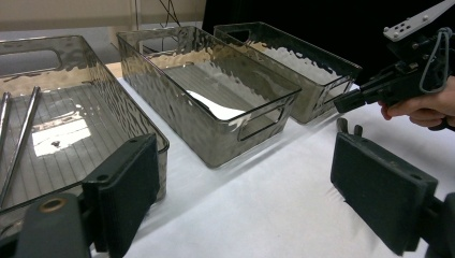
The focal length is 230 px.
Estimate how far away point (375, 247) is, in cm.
24.0
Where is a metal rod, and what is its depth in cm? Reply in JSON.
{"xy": [35, 94], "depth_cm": 32.5}
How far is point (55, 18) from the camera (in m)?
1.192
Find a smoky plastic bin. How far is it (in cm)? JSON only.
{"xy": [221, 99], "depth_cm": 40.4}
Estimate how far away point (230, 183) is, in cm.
27.3
